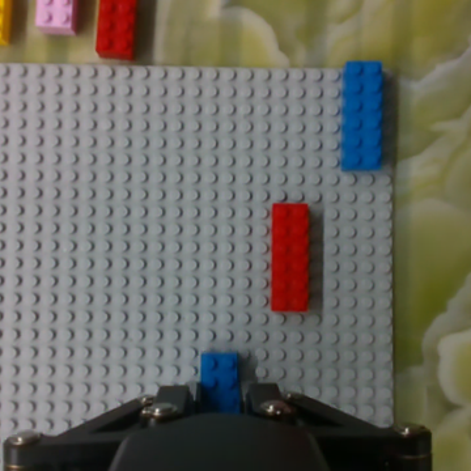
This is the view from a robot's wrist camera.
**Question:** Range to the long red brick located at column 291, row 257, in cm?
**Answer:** Approximately 25.7 centimetres.

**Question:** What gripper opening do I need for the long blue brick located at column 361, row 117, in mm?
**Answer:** Approximately 18 millimetres.

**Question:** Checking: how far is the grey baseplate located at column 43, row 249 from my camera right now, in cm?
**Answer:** Approximately 26.8 centimetres.

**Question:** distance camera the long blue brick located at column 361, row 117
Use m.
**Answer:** Approximately 0.260 metres.

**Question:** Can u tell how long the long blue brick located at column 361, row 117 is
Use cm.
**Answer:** Approximately 4.7 centimetres.

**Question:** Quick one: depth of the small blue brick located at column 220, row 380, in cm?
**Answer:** Approximately 25.3 centimetres.

